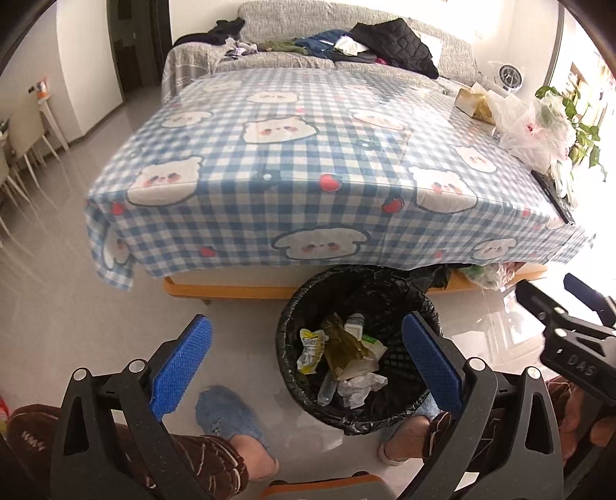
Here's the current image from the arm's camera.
est. distance the yellow-white wrapper at column 309, row 347 to the black-lined trash bin at column 385, row 286 (meters) = 0.195
less depth (the spot at column 430, row 284 vs the spot at column 391, row 62) = spot at column 430, row 284
camera range gap the tissue box at column 472, row 100 over the blue checked tablecloth at column 308, row 172 (meters) = 0.220
d_depth(the spot at column 320, row 62, the spot at column 233, row 431) (meters) = 0.544
depth of the black-lined trash bin at column 385, row 286 (meters) = 0.423
the tissue box at column 472, row 100 to the blue checked tablecloth at column 308, row 172 straight line (meters) = 0.653
distance camera to the yellow-white wrapper at column 309, row 347 (meters) = 0.456
